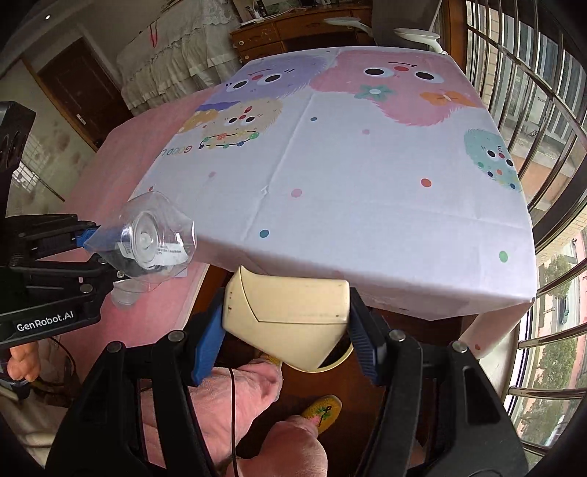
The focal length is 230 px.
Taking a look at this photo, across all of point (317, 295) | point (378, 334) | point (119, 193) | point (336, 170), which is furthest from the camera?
point (119, 193)

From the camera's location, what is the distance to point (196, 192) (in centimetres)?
32.0

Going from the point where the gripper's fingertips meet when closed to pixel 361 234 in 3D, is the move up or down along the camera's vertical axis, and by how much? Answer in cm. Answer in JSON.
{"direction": "up", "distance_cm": 3.3}

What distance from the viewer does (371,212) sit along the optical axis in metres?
0.218

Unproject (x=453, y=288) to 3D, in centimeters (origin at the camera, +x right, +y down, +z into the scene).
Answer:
(15.0, 5.3, 15.8)

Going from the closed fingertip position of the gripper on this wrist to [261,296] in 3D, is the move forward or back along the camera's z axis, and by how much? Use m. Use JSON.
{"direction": "back", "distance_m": 0.027}

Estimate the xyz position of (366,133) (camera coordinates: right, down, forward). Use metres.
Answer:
(0.109, -0.134, 0.277)

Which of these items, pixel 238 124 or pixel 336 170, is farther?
pixel 238 124

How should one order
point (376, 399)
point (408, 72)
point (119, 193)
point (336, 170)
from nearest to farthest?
point (336, 170) → point (408, 72) → point (376, 399) → point (119, 193)

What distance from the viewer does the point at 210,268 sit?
0.743m

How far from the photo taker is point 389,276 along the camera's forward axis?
185mm

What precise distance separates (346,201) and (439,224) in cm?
10.3

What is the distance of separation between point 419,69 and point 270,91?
1.149 ft

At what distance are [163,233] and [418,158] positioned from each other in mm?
273

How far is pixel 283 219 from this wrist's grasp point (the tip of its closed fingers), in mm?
127

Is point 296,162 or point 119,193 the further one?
point 119,193

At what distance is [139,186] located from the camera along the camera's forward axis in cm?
40.4

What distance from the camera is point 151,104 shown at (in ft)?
5.704

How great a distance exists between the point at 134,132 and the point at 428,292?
1599mm

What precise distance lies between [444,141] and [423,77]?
23.2cm

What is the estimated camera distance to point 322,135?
29.7 cm

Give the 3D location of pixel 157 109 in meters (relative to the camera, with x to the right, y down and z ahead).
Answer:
(-0.850, -0.791, 1.149)

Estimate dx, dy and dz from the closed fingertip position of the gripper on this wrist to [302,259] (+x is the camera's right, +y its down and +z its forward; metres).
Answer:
(0.014, -0.008, 0.089)

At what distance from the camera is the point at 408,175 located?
0.225 metres

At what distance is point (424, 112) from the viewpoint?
0.270m

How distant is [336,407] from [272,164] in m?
0.788

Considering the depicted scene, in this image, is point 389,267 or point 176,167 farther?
point 176,167
